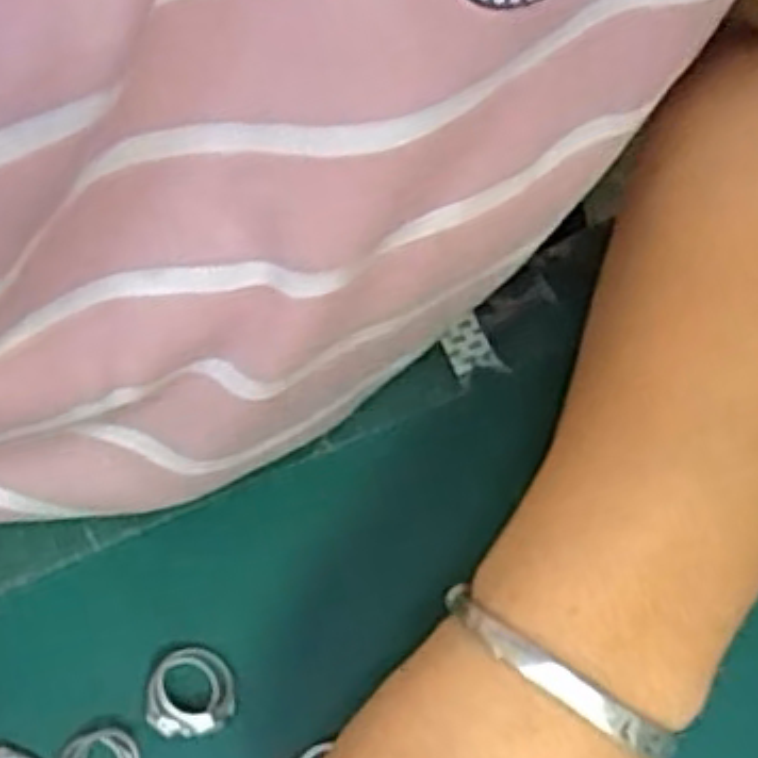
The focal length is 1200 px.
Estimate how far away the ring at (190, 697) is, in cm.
31.5
